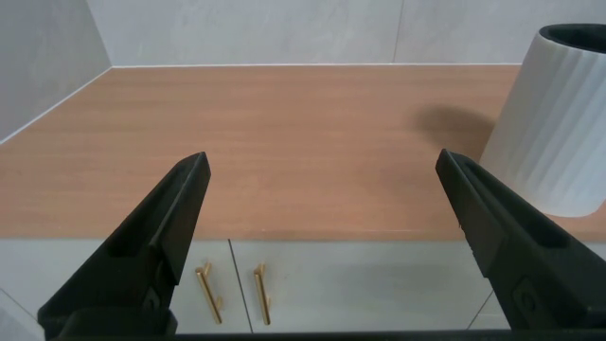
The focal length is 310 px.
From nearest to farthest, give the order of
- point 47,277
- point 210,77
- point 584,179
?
point 584,179
point 47,277
point 210,77

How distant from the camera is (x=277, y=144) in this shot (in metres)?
0.526

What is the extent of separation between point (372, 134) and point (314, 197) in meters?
0.199

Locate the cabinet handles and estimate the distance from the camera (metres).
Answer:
(210,294), 0.454 metres

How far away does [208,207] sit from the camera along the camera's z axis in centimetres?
40.2

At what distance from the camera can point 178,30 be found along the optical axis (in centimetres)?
78.6

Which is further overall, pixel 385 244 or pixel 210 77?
pixel 210 77

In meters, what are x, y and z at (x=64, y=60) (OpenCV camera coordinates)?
(-0.547, -0.261, 0.686)

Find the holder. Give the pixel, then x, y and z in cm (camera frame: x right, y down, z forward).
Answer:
(559, 113), at (28.8, -6.8, 33.7)

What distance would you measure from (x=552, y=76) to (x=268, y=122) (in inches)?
16.79

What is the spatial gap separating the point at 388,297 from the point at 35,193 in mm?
558

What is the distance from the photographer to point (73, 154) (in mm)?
502

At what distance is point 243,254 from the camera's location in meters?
0.410

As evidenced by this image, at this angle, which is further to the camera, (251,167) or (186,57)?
(186,57)

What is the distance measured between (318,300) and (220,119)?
380 mm

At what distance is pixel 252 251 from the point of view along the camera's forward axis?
1.329ft

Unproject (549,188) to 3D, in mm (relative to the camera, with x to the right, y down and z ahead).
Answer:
(310, 18, 378)

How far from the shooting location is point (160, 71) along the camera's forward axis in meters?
0.813

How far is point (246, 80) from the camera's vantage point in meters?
0.755
